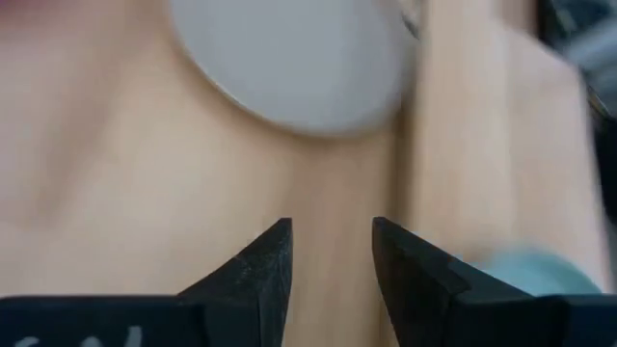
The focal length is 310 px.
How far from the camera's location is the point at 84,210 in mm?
164

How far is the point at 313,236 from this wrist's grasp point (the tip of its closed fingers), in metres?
0.101

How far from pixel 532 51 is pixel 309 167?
24.5 cm

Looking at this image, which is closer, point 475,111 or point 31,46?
point 31,46

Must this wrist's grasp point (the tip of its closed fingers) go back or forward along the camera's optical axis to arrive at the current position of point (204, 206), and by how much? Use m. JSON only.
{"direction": "forward", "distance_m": 0.078}

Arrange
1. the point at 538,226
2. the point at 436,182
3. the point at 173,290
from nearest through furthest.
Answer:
the point at 173,290 → the point at 436,182 → the point at 538,226

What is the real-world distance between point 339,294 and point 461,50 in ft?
0.687

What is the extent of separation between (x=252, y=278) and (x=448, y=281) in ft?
0.131

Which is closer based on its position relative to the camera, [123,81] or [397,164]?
[123,81]

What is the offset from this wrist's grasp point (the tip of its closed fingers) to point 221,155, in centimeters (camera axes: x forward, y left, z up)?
(9.0, 6.5, 3.1)

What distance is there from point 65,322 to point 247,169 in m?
0.170

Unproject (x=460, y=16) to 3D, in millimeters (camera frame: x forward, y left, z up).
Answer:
(261, -130, 134)

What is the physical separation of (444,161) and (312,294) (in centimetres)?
12.3

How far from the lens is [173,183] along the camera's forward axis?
184 mm

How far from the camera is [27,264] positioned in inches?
5.88

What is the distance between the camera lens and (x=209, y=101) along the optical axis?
20.6 cm

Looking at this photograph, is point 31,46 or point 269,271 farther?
point 31,46

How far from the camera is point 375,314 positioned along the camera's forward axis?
0.209 meters

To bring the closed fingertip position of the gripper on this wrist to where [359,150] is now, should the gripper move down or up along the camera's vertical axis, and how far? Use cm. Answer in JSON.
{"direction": "up", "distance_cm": 3.7}

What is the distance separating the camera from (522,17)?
38.3cm

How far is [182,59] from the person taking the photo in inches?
8.15

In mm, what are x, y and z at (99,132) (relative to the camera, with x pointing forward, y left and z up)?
(177, 118, 24)

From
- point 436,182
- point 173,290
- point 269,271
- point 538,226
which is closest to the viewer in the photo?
point 269,271

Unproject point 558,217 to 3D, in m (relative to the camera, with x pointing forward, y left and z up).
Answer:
(0.240, -0.196, -0.033)

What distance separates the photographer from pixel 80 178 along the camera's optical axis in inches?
6.58

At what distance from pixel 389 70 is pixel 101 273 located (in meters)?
0.257

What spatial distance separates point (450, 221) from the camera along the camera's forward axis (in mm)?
197
